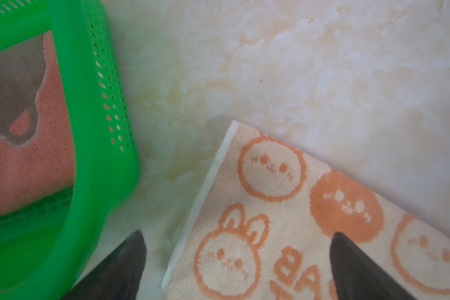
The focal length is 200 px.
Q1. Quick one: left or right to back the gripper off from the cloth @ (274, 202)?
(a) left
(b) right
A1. a

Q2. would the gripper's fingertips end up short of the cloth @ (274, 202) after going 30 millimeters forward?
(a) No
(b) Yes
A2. b

